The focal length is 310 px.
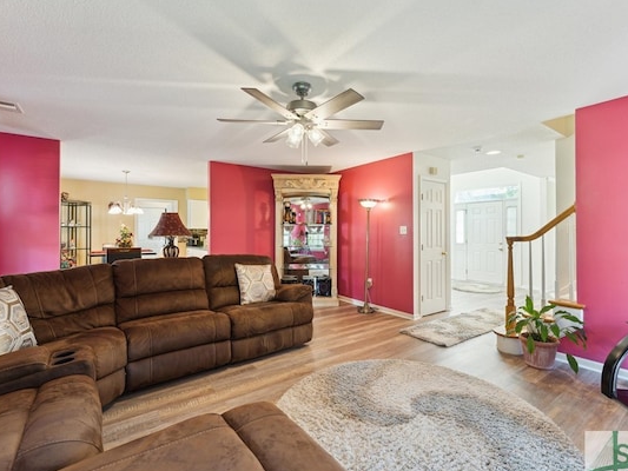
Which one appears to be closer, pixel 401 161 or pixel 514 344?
pixel 514 344

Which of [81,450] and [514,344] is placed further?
[514,344]

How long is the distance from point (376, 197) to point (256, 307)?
2.74 m

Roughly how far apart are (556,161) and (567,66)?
206 cm

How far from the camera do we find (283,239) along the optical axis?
5.40m

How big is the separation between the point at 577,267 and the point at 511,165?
2796mm

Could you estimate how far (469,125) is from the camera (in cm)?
316

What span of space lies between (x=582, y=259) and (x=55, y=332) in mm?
4414

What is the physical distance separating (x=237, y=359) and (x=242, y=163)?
3.23 meters

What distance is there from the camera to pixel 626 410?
2032 millimetres

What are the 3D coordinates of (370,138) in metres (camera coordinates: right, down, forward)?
(0.69, -1.17, 3.66)

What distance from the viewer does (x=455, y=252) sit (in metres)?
7.72

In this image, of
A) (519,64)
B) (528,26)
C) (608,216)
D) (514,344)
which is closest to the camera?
(528,26)

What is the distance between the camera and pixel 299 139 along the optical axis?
2.46 meters

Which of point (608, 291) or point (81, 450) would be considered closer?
point (81, 450)

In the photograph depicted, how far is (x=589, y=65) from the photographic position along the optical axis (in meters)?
1.96

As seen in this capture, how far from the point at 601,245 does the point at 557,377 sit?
1.21 metres

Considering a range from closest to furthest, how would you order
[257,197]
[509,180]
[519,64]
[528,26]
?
1. [528,26]
2. [519,64]
3. [257,197]
4. [509,180]

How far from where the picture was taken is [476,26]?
1.63 metres

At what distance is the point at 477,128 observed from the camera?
3.25 metres

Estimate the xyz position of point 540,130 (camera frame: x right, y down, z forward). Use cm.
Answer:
(250, -116, 324)

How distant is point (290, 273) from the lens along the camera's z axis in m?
5.44

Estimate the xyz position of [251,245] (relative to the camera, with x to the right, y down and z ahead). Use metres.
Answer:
(-1.06, 0.17, 5.35)
